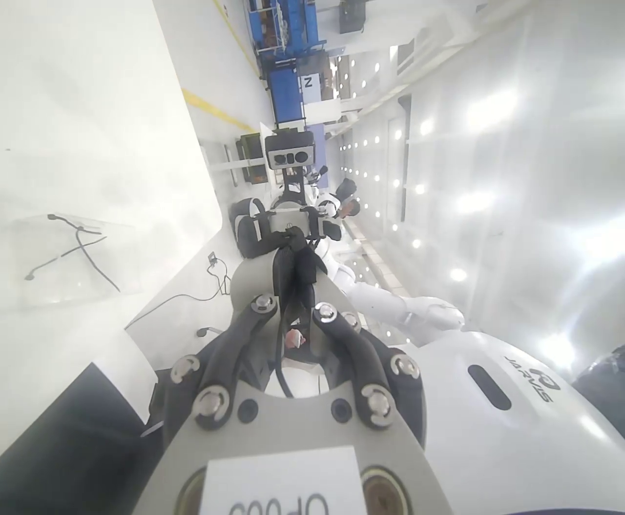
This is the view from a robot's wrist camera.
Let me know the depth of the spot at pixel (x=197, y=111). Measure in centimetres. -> 197.3
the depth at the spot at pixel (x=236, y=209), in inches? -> 96.1
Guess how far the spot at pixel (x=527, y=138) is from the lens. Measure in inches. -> 135.6
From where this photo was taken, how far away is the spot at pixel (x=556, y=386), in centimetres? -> 32.0
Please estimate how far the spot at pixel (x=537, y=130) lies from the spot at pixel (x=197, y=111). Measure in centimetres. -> 479.1
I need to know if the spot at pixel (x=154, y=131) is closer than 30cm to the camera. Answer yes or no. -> no
